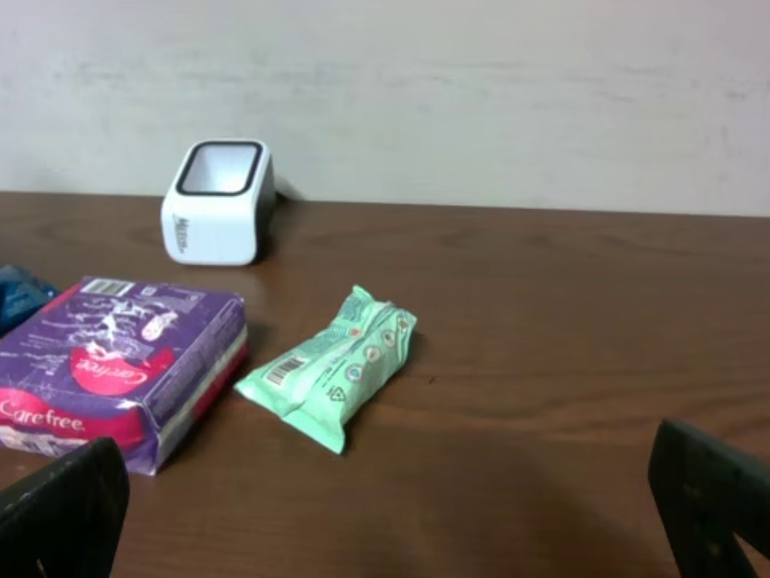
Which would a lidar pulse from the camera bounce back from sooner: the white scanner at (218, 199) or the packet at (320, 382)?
the packet
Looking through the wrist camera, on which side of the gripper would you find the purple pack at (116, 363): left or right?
left
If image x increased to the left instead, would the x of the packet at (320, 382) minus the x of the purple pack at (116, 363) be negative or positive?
negative
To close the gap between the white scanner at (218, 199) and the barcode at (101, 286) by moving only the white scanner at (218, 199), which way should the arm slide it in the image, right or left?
left
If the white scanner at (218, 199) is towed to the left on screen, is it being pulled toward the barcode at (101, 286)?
yes
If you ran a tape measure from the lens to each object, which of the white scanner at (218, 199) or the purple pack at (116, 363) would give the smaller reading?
the purple pack
